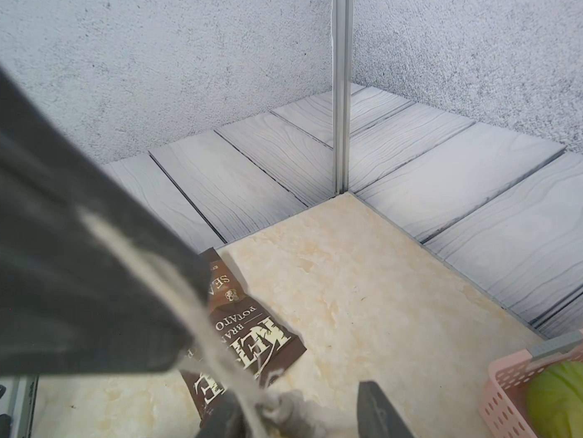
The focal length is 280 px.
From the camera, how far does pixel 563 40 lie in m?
0.48

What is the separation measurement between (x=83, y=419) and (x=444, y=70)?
3.227 ft

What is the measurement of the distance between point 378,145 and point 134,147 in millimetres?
660

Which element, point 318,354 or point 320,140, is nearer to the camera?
point 318,354

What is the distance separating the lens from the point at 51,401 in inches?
16.35

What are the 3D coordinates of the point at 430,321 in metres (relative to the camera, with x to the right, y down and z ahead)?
(0.226, 0.156, 0.438)

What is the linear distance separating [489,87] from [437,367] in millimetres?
593

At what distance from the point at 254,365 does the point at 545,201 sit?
0.54 meters

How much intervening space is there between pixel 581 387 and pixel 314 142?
25.99 inches

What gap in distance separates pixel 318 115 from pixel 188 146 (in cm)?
39.8

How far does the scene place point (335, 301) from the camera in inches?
19.02

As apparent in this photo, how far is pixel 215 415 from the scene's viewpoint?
0.07m

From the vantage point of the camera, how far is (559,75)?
0.50 metres

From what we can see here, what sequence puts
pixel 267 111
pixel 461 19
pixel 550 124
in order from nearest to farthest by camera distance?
pixel 550 124, pixel 461 19, pixel 267 111

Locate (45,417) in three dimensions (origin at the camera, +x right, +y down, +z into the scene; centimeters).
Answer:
(-35.0, 26.2, 40.0)

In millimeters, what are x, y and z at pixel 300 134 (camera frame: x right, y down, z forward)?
(28, -221, 802)

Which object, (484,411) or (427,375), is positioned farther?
(427,375)

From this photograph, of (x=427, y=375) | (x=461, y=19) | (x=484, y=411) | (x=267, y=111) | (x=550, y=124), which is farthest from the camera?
(x=267, y=111)

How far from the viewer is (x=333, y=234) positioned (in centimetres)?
60.7

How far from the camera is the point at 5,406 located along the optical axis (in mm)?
402

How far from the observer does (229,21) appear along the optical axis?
73.9 cm

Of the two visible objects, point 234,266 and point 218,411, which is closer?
point 218,411

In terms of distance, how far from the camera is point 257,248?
1.968 feet
